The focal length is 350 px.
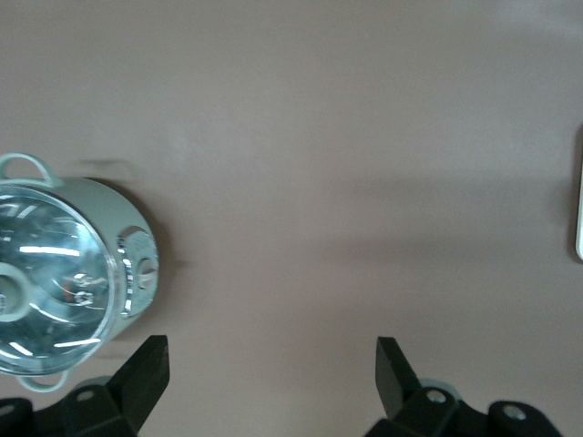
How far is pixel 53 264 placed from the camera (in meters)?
0.496

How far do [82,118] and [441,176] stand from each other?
21.30 inches

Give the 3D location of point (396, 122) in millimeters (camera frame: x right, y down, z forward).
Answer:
(148, -145, 511)

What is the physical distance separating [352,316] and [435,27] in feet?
1.441

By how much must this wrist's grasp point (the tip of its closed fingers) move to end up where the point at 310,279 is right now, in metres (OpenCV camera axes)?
(0.035, 0.026, 0.385)

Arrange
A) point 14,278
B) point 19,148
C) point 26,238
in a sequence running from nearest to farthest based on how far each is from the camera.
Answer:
point 14,278
point 26,238
point 19,148

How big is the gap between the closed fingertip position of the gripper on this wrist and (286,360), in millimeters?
438

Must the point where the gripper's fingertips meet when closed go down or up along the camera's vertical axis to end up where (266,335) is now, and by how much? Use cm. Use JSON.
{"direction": "down", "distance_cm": 11.9}

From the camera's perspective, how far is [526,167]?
515 millimetres

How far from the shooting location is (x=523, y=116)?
504 mm

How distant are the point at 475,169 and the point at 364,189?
164 millimetres

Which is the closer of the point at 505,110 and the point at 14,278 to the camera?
the point at 14,278

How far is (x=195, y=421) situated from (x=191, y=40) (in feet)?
1.989

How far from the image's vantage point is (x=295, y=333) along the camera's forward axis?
563 mm

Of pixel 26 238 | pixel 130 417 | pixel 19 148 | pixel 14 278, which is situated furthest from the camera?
pixel 19 148

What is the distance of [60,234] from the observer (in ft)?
1.613

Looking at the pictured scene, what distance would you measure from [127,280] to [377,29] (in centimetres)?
47.8

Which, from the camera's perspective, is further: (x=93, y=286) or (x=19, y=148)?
(x=19, y=148)

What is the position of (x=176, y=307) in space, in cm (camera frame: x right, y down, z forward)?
(-18.9, 13.6, 56.4)

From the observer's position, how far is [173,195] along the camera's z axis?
0.537 metres

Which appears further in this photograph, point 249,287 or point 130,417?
point 249,287

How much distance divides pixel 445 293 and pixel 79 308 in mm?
544

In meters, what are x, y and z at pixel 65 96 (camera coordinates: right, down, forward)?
(-0.340, -0.186, 0.519)

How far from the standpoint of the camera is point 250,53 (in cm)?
50.3

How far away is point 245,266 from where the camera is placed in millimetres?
550

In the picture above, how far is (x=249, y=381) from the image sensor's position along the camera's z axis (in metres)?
0.578

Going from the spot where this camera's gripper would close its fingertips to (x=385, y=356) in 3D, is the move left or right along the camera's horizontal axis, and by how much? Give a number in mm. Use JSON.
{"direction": "right", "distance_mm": 45}
